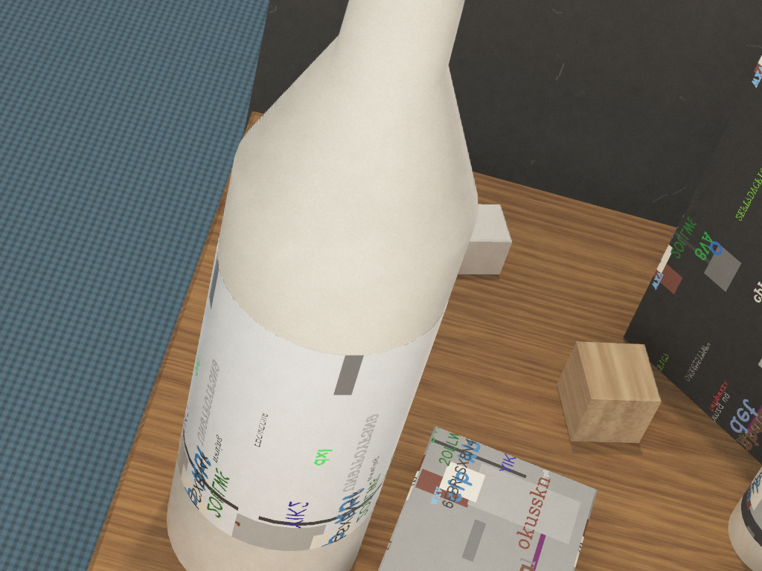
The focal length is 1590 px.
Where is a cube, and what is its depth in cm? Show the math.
Position in the image: (608, 392)
Edges: (608, 442), (610, 343)
Span in pixels = sqrt((610 - 608)**2 + (442 - 343)**2) = 99 px
Actual span ~ 4.2 cm
Distance = focal length * actual span / span in pixels = 1590 * 4.2 / 99 = 67.5 cm
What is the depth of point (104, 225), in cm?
166.5
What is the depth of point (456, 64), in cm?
83.2
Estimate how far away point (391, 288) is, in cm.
46.4
